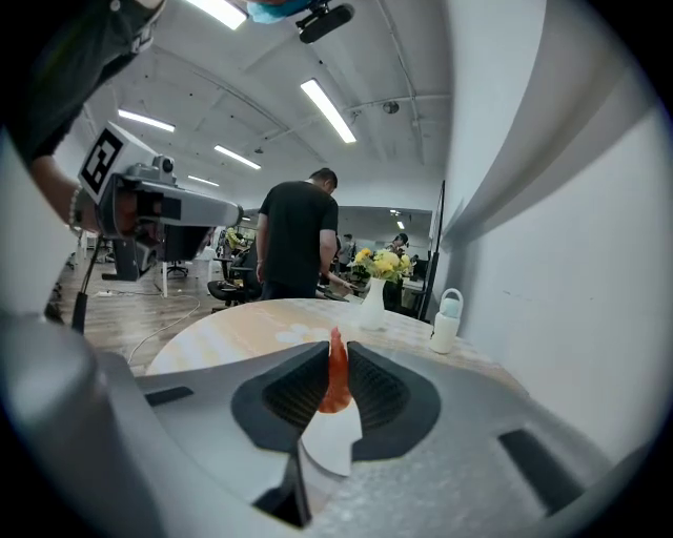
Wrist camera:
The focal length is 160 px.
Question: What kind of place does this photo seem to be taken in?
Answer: An indoor office or workspace

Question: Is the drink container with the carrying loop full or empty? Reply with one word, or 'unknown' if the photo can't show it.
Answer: Unknown

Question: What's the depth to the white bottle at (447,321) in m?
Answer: around 0.45m

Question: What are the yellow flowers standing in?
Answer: A white vase

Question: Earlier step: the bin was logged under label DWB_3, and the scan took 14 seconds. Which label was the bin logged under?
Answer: The bin was logged under label DWB_3.

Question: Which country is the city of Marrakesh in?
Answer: Morocco

